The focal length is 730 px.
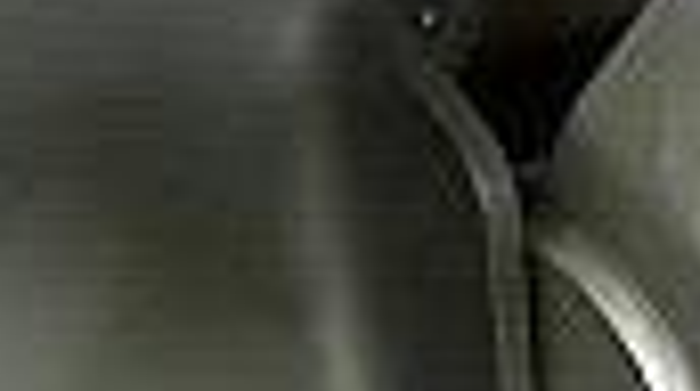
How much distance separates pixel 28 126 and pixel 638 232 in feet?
0.440

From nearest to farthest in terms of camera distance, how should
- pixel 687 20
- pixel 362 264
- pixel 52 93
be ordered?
pixel 687 20 < pixel 52 93 < pixel 362 264

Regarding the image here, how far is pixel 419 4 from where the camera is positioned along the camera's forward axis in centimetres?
22.6

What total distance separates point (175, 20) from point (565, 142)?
0.311 ft

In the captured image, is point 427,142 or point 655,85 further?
point 427,142

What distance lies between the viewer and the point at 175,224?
0.183 m

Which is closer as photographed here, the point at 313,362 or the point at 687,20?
the point at 687,20

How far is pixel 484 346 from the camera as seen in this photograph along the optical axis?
18.0cm

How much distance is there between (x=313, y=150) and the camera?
0.191 meters

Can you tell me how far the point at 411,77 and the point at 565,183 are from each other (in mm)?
45

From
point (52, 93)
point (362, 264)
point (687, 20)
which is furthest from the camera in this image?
point (362, 264)

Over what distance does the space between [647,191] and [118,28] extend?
0.400ft

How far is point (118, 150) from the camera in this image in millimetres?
175

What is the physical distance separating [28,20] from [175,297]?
6.9cm

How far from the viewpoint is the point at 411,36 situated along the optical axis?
7.28 inches

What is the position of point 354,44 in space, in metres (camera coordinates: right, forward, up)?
(0.002, 0.185, 0.037)

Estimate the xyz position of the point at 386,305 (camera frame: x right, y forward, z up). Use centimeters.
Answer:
(1.0, 19.6, -3.0)

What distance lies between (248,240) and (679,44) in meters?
0.113

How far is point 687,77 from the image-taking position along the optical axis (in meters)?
0.140

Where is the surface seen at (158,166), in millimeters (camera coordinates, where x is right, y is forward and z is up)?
(-44, 179, 7)

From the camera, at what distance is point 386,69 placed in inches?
7.06

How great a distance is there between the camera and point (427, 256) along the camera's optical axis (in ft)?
0.598
